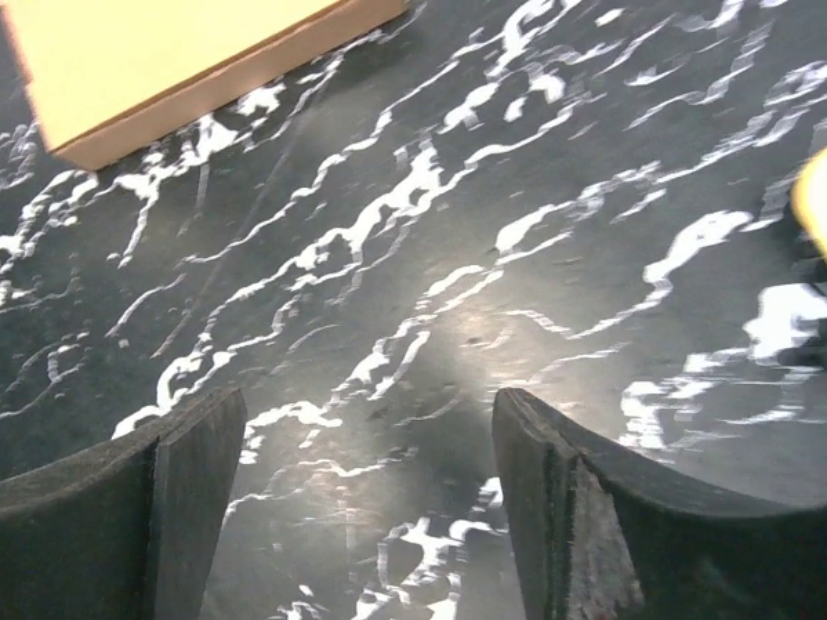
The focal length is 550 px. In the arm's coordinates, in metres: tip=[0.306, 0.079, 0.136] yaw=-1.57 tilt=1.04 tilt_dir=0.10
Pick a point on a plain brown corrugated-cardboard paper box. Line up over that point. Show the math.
Plain brown corrugated-cardboard paper box: pixel (119, 72)
Spot straight below the gripper: (411, 407)
Error right in the picture ≈ -0.146 m
Error up in the picture ≈ 0.169 m
Picture right, in the arm's axes = (cos(yaw), sin(yaw)) = (cos(-1.57), sin(-1.57)) = (0.001, -1.000)
Picture up, in the arm's axes = (-sin(yaw), cos(yaw)) = (1.000, 0.001)
Move = error right × picture right + error up × picture up = -0.146 × (0.001, -1.000) + 0.169 × (1.000, 0.001) = (0.169, 0.146) m
Target = tip + move = (0.306, 0.079) + (0.169, 0.146) = (0.475, 0.225) m
Distance to move = √(0.169² + 0.146²) = 0.223 m
Lined up before moving (within 0.02 m)? 0.223 ≥ 0.02, so no
